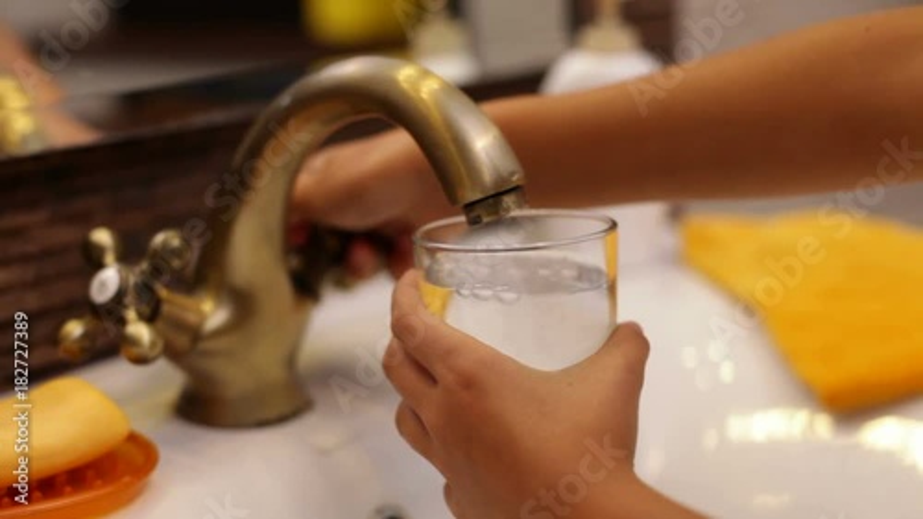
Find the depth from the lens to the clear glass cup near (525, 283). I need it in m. Approx. 0.578 metres
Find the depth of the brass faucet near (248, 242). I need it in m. Approx. 0.642 metres
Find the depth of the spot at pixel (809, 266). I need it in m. Approx. 0.829 metres
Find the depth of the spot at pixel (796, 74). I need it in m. Approx. 0.663 metres
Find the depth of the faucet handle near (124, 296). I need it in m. Approx. 0.626 metres
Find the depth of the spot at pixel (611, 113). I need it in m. Approx. 0.688 metres
